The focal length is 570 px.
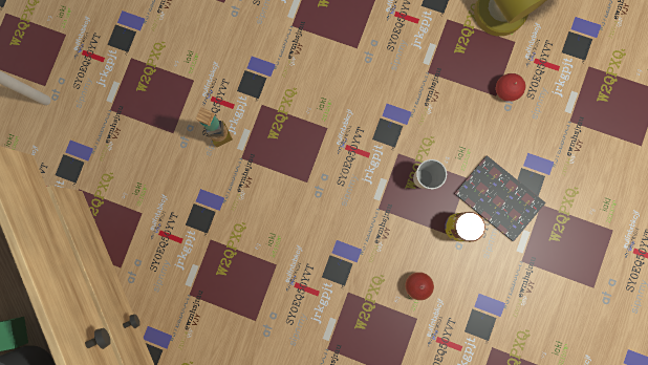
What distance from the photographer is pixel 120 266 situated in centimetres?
150.3

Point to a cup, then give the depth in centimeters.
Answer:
(430, 174), 153.7 centimeters

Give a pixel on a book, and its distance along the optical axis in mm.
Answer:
(499,198), 1530 mm

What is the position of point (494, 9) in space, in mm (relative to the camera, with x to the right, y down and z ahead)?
(437, -445, 1515)

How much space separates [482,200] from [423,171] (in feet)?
0.560

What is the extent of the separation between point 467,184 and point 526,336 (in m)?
0.416

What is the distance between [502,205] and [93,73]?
3.814 ft

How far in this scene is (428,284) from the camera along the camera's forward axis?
1453 millimetres

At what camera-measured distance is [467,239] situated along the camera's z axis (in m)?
1.418

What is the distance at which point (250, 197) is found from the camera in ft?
5.008

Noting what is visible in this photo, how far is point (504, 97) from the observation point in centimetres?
151.7

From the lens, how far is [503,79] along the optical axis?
4.959 feet

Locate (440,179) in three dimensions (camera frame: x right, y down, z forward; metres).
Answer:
(0.291, -0.006, 1.459)

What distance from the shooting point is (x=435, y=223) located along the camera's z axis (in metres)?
1.530

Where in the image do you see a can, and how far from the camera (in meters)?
(465,227), 1.420 meters

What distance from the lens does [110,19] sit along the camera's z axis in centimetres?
156.4

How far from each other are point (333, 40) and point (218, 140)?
1.384 ft
